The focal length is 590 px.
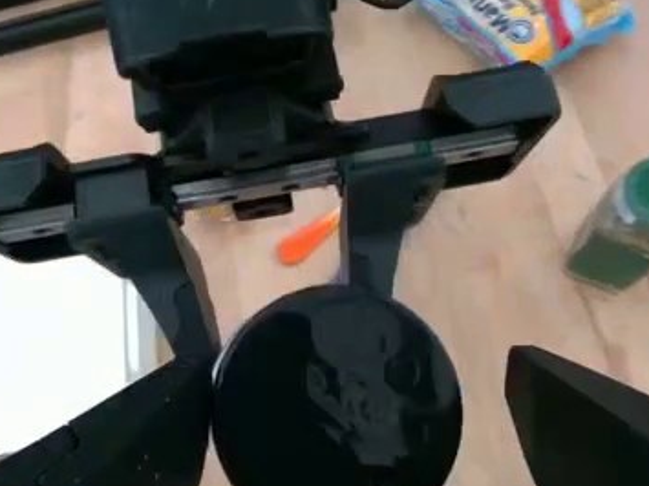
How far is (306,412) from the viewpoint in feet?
0.318

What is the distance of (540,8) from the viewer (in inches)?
17.73

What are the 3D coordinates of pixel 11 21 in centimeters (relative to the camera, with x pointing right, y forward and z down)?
(-28.2, 52.6, -20.0)

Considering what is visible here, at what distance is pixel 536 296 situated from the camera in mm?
416

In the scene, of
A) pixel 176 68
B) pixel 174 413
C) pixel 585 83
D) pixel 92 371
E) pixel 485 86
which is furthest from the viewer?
pixel 585 83

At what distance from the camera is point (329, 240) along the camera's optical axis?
1.453 feet

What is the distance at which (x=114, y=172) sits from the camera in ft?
0.558

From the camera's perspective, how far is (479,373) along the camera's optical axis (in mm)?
400

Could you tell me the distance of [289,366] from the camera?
3.87 inches

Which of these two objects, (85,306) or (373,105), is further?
(373,105)

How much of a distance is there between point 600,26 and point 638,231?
20.3cm

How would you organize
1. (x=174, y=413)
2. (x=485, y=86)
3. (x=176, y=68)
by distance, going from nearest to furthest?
(x=174, y=413)
(x=176, y=68)
(x=485, y=86)

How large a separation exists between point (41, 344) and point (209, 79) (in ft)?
0.890

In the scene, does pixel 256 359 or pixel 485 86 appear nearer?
pixel 256 359

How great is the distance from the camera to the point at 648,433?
0.071m

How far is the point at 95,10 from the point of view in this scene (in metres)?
0.524

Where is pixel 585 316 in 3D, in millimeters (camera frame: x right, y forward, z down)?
(178, 408, 51)

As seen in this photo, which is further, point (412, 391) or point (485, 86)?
point (485, 86)

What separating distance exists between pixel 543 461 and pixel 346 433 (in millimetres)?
31

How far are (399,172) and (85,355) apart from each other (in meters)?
0.259

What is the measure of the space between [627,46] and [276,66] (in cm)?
42.9

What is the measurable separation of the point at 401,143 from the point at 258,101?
46 mm

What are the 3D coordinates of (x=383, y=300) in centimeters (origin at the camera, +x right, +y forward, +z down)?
(1.0, 10.2, 1.0)
